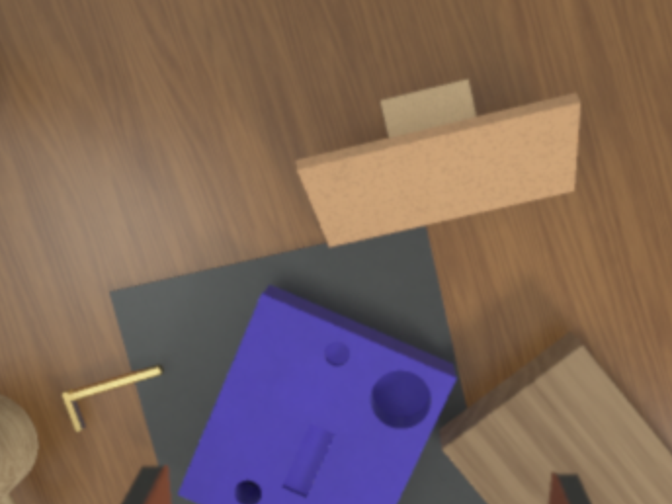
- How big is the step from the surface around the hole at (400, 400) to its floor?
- 0.02 meters
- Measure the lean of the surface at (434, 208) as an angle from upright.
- 45°
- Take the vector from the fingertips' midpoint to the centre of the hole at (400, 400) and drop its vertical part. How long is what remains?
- 0.10 meters
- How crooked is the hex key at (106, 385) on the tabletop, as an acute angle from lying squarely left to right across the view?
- 18°
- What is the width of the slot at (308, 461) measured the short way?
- 0.02 meters
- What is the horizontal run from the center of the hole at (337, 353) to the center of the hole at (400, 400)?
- 0.05 meters
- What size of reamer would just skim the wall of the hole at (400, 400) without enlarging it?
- 0.04 meters
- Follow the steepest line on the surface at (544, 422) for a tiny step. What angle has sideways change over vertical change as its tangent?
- 90°
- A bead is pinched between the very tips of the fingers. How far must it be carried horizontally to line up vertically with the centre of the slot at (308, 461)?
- 0.16 meters
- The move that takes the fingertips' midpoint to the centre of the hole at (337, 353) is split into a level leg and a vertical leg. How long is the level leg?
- 0.08 meters
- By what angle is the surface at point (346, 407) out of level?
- 0°
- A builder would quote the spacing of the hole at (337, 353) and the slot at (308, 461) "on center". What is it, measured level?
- 0.08 meters
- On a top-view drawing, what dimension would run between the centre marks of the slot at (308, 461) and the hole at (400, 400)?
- 0.08 meters
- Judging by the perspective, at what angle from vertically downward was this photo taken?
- 11°
